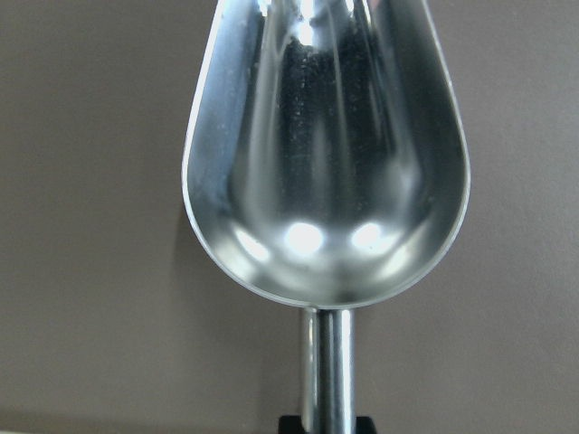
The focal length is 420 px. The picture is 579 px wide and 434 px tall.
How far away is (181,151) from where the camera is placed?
200mm

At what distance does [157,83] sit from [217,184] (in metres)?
0.08

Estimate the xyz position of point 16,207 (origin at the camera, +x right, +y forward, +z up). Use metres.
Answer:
(-0.130, 0.199, 0.004)

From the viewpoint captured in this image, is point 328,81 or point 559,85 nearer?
point 328,81

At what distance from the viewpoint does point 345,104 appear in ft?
0.56

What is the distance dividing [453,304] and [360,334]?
0.05 m

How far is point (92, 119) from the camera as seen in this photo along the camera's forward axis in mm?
199

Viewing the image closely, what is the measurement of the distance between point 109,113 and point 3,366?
0.429ft

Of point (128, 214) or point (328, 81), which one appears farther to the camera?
point (128, 214)

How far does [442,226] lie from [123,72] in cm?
16.1

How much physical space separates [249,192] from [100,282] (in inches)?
3.70

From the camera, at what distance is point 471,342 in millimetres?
199

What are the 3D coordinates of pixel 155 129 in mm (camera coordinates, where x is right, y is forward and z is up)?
(-65, 200, 41)

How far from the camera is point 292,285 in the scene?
14.2cm

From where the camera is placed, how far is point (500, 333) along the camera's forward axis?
0.654 ft

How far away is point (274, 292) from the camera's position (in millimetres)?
136

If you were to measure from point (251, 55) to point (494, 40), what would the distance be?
120mm

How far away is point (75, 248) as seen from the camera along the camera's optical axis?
19.9cm

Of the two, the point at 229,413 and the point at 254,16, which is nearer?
the point at 254,16

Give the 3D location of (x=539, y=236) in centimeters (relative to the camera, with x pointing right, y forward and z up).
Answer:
(11.9, 20.0, -1.0)

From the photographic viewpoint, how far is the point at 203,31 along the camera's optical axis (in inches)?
7.88
